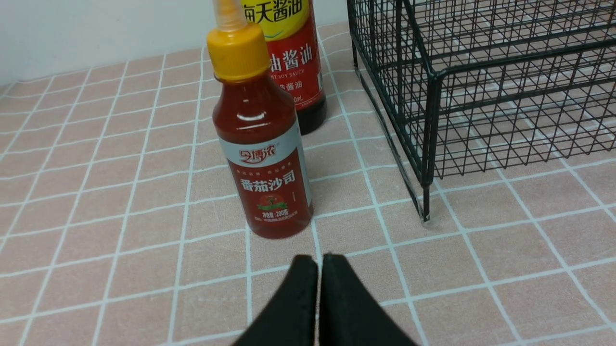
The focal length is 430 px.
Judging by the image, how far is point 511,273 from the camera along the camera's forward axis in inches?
10.40

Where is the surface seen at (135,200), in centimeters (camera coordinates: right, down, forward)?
(-14.3, 1.8, 35.6)

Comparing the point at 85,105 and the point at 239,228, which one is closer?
the point at 239,228

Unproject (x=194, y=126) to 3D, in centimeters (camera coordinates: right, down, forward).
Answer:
(-11.4, -5.2, 43.0)

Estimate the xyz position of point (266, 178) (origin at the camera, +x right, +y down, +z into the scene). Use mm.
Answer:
(-27, 0, 269)

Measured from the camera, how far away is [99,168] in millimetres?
395

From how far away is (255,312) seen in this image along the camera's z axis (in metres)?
0.266

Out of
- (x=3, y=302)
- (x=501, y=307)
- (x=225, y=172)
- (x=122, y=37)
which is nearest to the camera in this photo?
(x=501, y=307)

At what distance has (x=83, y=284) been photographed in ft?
0.979

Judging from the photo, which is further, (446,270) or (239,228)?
(239,228)

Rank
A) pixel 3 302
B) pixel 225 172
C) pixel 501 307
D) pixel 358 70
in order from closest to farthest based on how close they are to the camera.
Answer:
pixel 501 307, pixel 3 302, pixel 225 172, pixel 358 70

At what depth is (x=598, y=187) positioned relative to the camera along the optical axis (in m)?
0.306

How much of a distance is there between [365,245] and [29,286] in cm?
23.4

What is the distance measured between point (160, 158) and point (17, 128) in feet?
0.637

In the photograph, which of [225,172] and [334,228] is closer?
[334,228]

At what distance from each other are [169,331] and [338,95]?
0.897 ft

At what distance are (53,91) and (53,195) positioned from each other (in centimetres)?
20.8

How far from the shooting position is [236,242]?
0.309m

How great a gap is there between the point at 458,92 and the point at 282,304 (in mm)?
370

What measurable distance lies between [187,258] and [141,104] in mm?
238

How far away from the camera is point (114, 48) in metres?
0.546

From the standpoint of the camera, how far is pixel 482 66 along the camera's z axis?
0.238 metres

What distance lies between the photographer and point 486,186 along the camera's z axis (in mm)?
320
